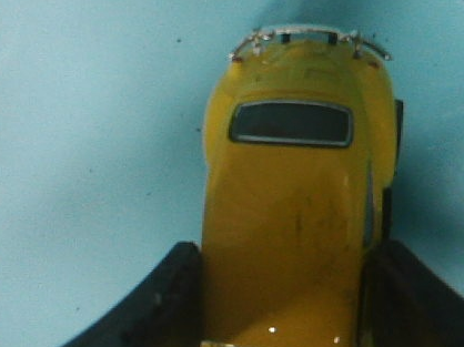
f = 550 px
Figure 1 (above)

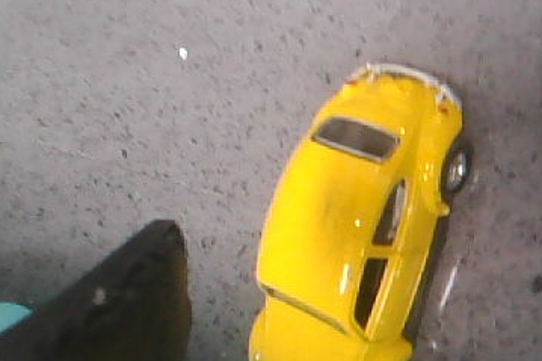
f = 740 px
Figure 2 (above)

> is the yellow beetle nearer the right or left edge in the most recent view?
right
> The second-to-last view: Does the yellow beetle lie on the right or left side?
right
